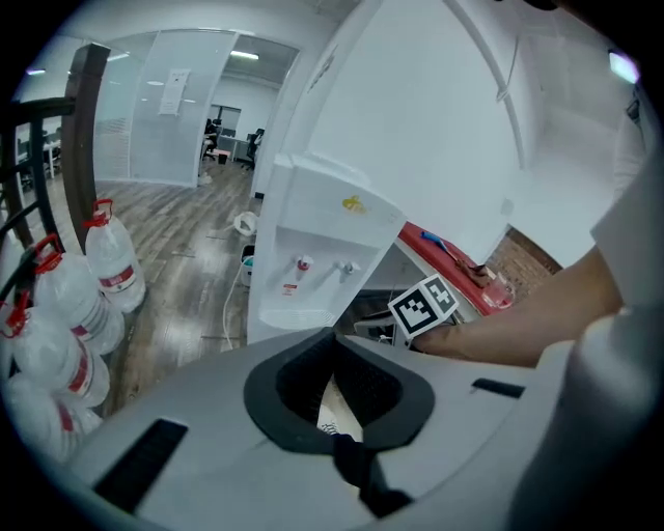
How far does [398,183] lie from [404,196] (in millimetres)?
94

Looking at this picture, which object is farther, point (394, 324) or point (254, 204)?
point (254, 204)

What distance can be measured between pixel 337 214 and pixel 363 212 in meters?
0.050

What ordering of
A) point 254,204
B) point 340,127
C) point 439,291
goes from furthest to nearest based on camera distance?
point 254,204
point 340,127
point 439,291

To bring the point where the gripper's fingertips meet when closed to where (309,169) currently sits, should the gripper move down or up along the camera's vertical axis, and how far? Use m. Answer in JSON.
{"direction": "up", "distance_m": 0.188}

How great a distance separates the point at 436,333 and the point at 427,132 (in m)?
0.928

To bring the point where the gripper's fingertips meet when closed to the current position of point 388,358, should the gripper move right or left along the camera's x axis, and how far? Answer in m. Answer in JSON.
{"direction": "right", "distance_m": 0.020}

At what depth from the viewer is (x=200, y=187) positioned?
179.2cm

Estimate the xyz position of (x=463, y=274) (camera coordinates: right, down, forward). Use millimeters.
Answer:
(492, 40, 498)

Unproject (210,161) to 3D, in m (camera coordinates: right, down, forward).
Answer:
(-3.305, -2.750, 3.105)

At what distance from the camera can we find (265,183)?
2.096m

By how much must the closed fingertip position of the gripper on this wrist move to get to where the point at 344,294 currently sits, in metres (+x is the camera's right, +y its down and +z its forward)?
(0.025, 0.036, 0.348)

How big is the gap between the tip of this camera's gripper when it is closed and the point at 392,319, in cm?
17.9

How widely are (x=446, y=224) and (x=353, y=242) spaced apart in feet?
3.897

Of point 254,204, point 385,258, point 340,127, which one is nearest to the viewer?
point 340,127

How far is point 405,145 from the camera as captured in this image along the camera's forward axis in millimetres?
615

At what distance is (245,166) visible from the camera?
361.6 cm

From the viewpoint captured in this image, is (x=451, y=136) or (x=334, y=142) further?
(x=451, y=136)

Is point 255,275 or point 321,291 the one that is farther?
point 321,291

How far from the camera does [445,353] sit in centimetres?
18.7

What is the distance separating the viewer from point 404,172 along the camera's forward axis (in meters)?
0.706

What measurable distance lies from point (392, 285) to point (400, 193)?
904 millimetres

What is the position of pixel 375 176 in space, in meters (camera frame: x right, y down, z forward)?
(0.197, -0.417, 0.683)

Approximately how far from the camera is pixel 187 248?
947 millimetres

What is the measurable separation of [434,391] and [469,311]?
0.488 meters

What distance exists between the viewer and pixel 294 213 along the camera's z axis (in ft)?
0.780

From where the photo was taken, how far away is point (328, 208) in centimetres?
24.9
